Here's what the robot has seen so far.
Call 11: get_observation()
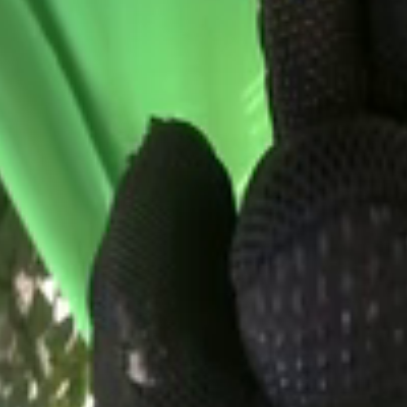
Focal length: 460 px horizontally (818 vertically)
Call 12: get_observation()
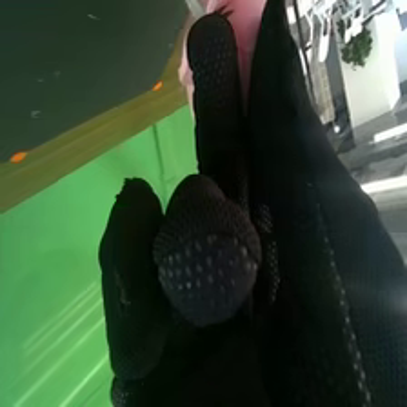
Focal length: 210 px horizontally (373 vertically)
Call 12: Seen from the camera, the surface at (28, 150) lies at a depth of 19.3 centimeters.
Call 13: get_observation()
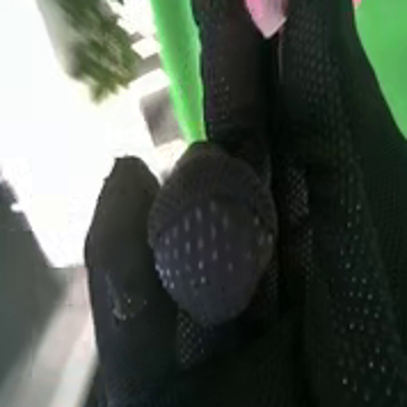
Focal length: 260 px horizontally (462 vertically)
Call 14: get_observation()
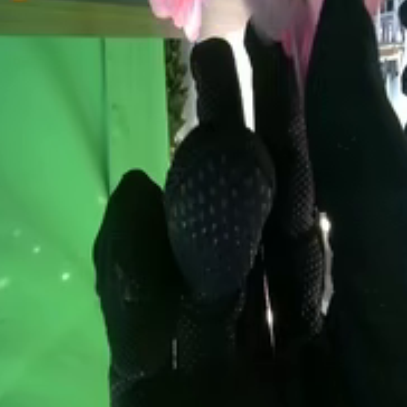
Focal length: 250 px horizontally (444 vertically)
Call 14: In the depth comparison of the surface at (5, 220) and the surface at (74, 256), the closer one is the surface at (5, 220).
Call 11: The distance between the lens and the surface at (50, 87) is 121.7 centimeters.
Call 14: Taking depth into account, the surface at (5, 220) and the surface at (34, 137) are 17.8 centimeters apart.
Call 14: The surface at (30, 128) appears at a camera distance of 90.7 centimeters.
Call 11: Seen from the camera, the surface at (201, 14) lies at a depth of 111.5 centimeters.
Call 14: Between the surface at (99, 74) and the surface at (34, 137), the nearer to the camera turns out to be the surface at (34, 137).
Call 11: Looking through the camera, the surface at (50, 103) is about 122.0 centimeters away.
